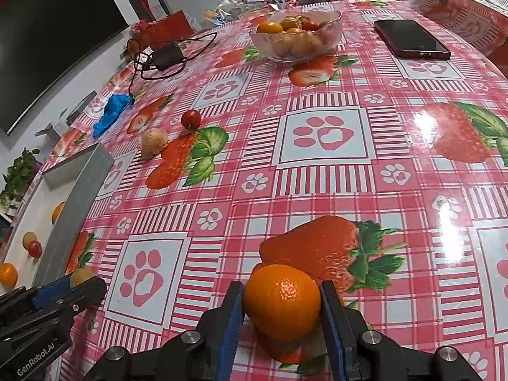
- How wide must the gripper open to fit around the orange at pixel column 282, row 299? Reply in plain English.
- I'd estimate 33mm.
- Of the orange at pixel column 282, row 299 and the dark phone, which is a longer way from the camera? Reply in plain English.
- The dark phone lies farther out.
